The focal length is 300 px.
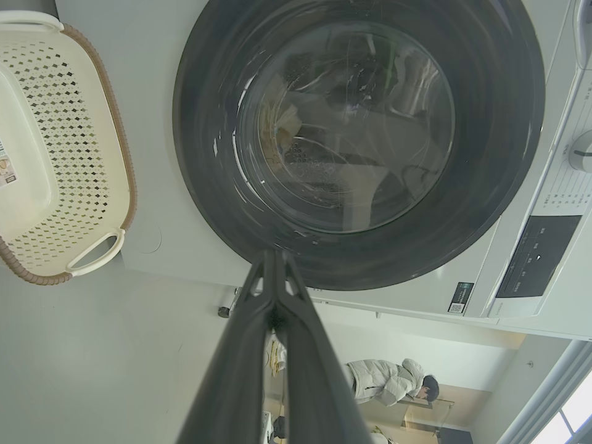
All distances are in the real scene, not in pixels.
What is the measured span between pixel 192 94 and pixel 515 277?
53.4 cm

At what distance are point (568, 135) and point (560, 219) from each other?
0.119 meters

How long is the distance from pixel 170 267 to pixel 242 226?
19.4cm

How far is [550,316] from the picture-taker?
1.688 feet

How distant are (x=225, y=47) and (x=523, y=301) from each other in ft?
1.883

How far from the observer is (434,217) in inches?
17.55

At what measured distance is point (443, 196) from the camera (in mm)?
434

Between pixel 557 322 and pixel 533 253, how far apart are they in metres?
0.171

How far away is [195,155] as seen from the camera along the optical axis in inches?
16.65

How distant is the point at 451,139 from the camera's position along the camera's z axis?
407mm

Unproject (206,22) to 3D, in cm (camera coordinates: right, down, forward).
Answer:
(-10.8, -24.1, 34.7)

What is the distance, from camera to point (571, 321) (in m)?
0.520

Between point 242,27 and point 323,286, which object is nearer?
point 242,27

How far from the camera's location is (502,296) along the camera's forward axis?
48.8cm

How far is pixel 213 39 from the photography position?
1.175ft

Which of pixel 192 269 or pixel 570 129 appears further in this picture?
pixel 192 269

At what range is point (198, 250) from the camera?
0.537m

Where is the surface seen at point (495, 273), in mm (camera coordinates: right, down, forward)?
(292, 76, 465)

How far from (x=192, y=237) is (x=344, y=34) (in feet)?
1.284

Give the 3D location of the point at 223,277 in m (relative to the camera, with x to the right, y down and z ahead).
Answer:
(-0.135, 0.104, 0.557)
